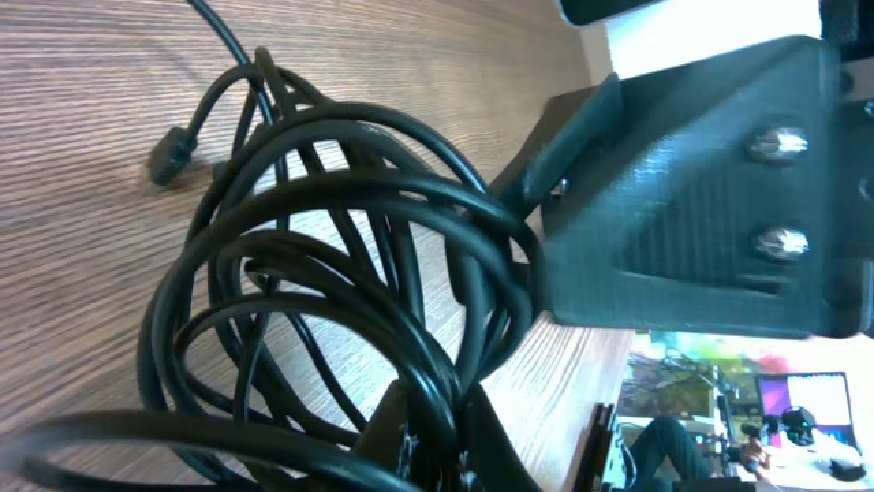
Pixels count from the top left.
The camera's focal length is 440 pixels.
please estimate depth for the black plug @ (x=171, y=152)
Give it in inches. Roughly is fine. Depth: 6 inches.
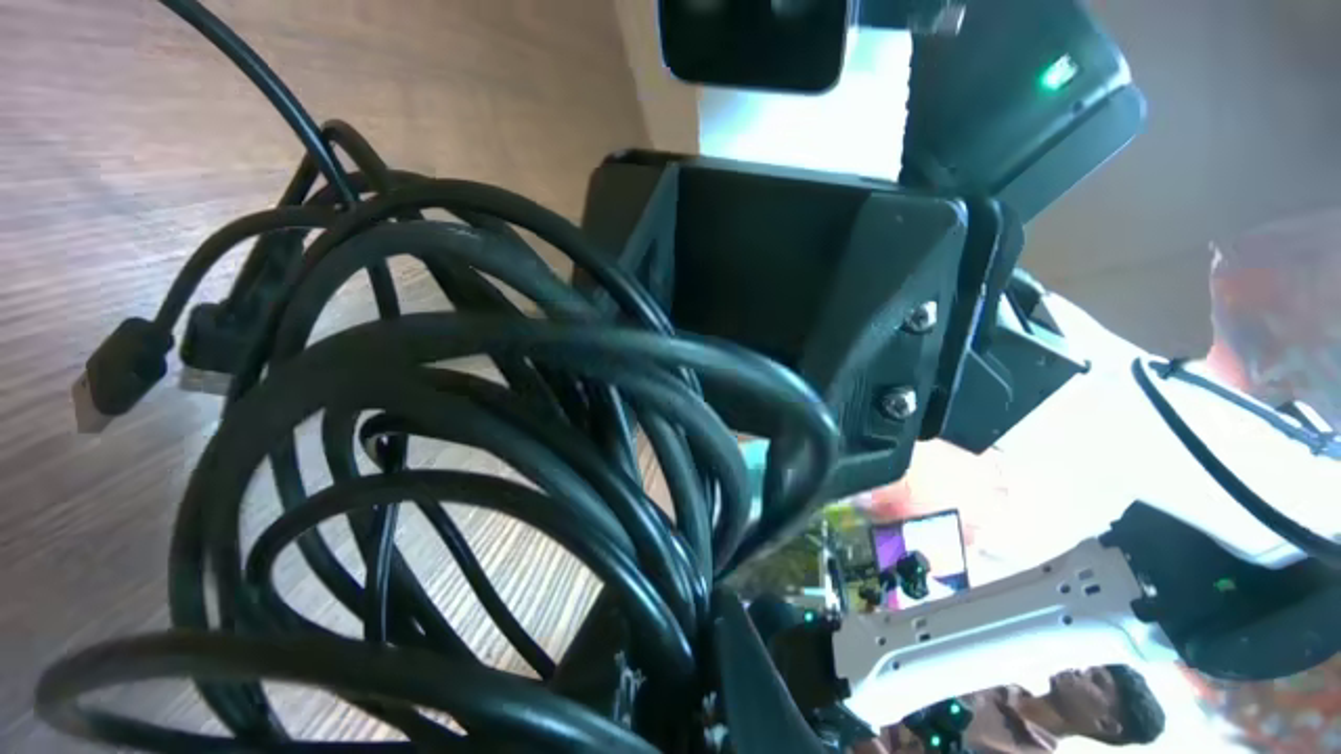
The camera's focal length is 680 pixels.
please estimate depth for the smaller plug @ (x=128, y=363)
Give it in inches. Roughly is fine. Depth: 7 inches.
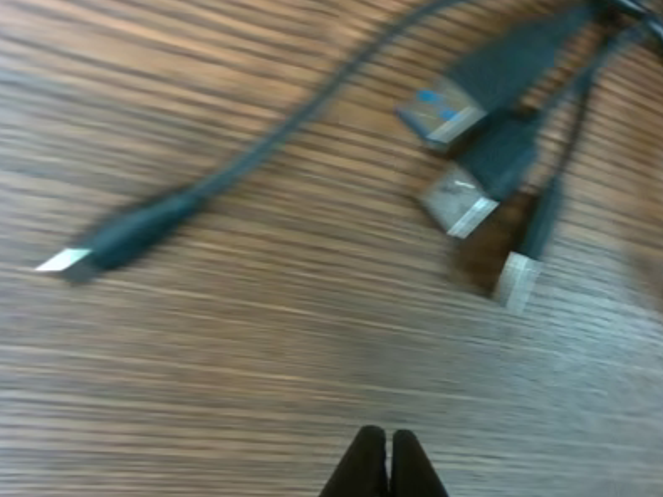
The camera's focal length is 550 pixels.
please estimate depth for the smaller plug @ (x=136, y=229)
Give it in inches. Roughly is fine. Depth: 4 inches.
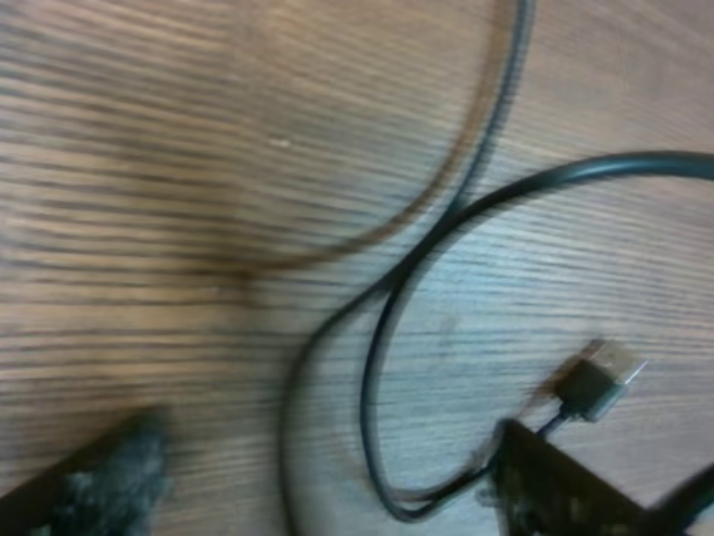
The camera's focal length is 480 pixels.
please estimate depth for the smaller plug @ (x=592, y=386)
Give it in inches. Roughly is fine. Depth: 6 inches.
